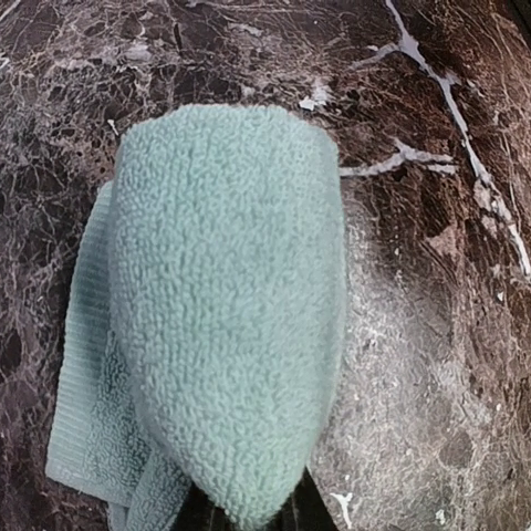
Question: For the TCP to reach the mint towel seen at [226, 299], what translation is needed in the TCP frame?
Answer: 6 mm left, then 55 mm up, then 5 mm back.

